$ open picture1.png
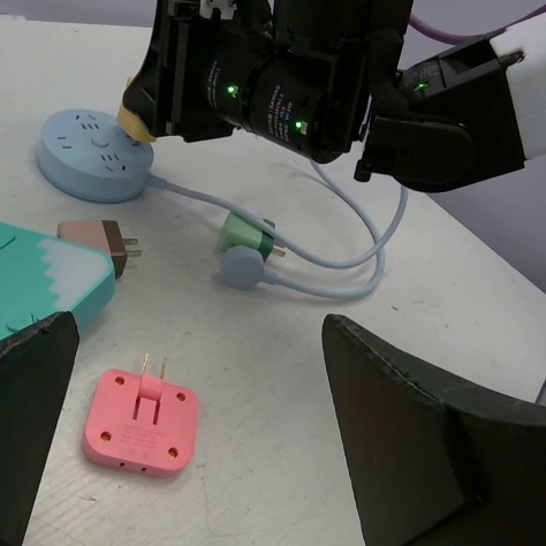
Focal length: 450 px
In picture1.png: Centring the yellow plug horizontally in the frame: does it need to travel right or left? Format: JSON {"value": "right"}
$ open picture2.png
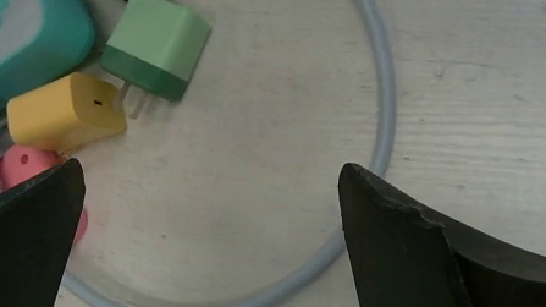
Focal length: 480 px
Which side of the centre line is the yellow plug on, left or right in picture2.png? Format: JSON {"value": "left"}
